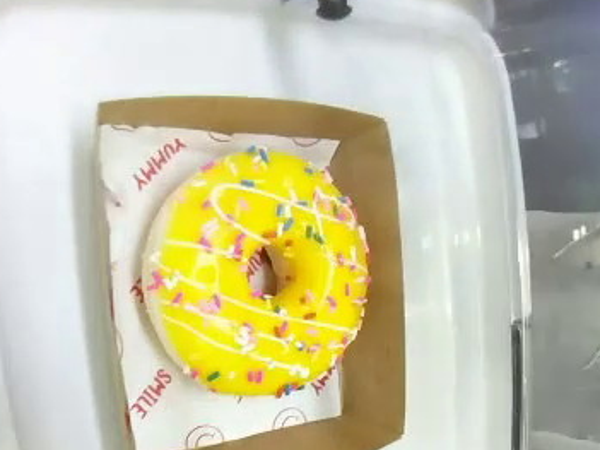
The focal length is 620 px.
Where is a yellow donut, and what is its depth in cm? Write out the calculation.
Position in the image: (245, 341)
Edge pixels: (204, 168), (309, 380)
Size in the image = sqrt((309 - 204)^2 + (380 - 168)^2) = 237 px
Real size ≈ 8.9 cm
Distance = focal length * real size / size in the image = 620 * 8.9 / 237 = 23.3 cm
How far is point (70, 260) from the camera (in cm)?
21.9
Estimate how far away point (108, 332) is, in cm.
22.5
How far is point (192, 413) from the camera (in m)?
0.247
